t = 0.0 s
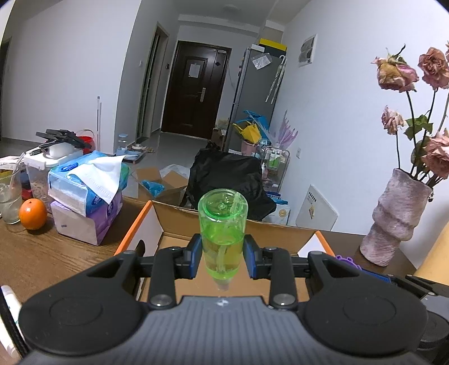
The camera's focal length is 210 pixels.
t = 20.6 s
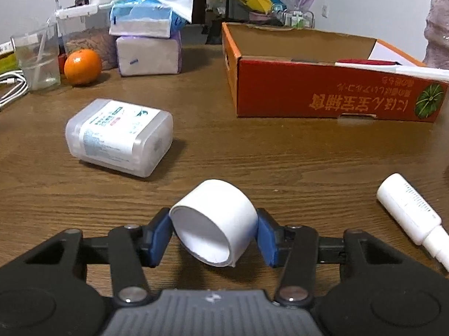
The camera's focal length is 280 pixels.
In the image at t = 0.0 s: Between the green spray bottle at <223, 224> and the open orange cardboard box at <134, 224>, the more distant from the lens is the open orange cardboard box.
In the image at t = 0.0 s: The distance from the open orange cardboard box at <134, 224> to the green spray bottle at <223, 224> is 0.212 m.
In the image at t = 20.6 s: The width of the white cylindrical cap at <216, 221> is 0.041 m.
